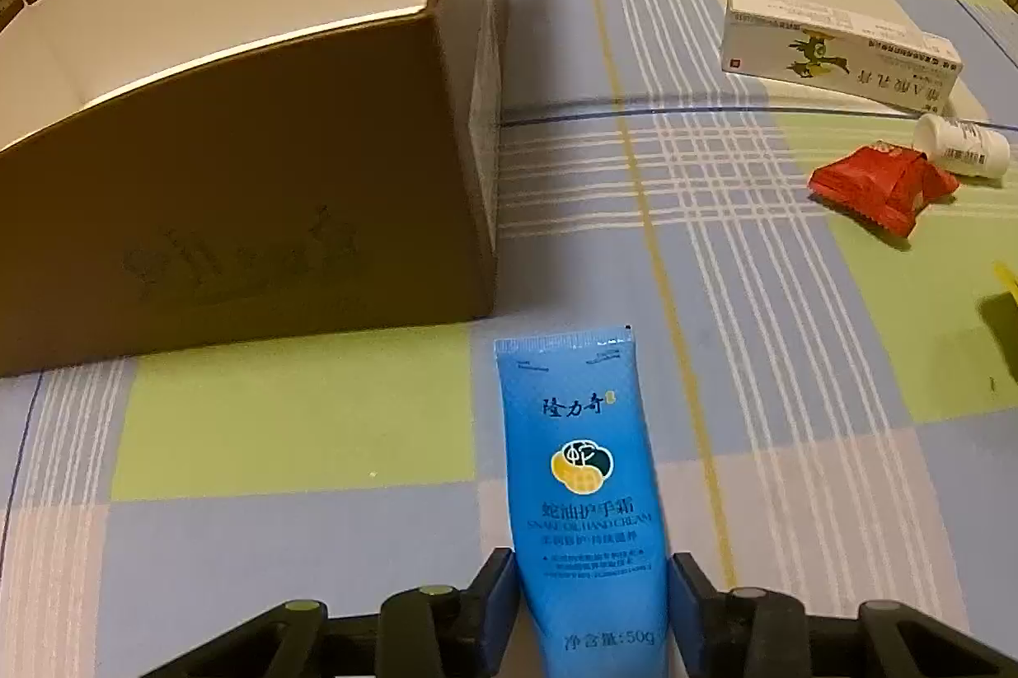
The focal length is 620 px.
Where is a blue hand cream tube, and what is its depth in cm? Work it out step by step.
Position in the image: (581, 486)
Opposite edges: (514, 541), (663, 526)
Apparent size = √((663 - 514)² + (541 - 526)²) = 150 px
Real size ≈ 3.8 cm
Distance from the camera = focal length × real size / apparent size = 620 × 3.8 / 150 = 15.7 cm
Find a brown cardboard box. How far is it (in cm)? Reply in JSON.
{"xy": [233, 126], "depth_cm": 11.8}
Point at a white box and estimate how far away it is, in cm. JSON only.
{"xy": [787, 40], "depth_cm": 25.2}
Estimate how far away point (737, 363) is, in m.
0.201
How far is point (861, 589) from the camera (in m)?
0.166
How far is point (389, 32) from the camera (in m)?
0.105
